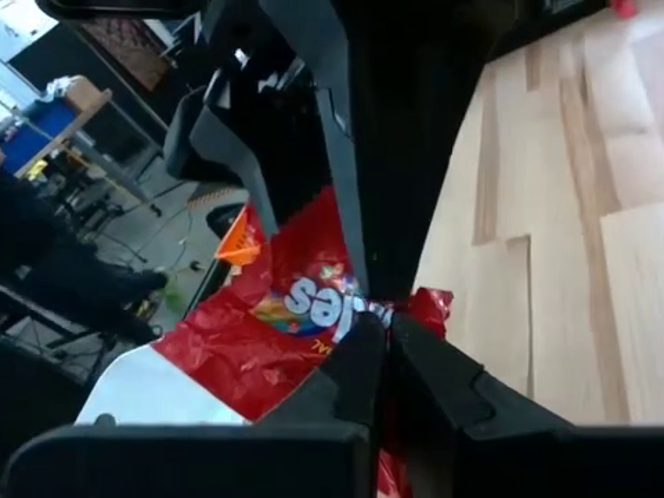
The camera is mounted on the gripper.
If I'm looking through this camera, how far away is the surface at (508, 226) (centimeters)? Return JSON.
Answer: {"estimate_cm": 32.5}
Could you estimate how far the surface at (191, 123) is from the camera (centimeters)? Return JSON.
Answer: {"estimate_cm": 17.3}
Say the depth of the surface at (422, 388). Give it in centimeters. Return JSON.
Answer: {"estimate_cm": 7.3}
